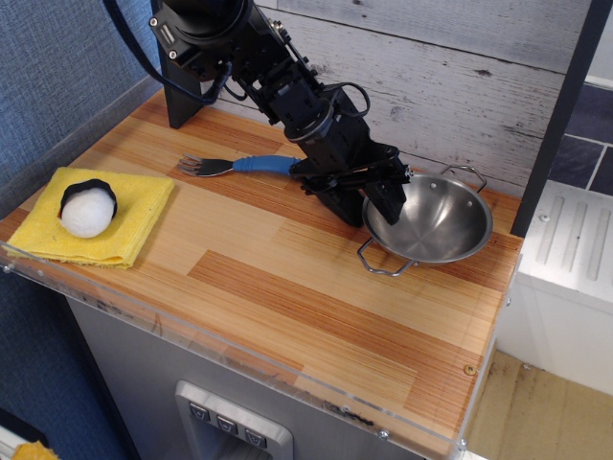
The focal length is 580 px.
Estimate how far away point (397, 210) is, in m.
0.463
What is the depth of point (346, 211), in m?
0.480
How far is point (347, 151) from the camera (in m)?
0.428
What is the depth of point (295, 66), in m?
0.398
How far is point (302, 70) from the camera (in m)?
0.406
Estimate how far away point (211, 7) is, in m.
0.281
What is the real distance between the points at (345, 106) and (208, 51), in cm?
13.7
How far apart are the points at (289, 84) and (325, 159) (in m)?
0.066
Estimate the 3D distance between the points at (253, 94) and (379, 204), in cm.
12.8
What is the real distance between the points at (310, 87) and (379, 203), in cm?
10.2
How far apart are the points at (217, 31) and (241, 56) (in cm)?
4.4
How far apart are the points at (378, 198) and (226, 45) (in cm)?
17.1
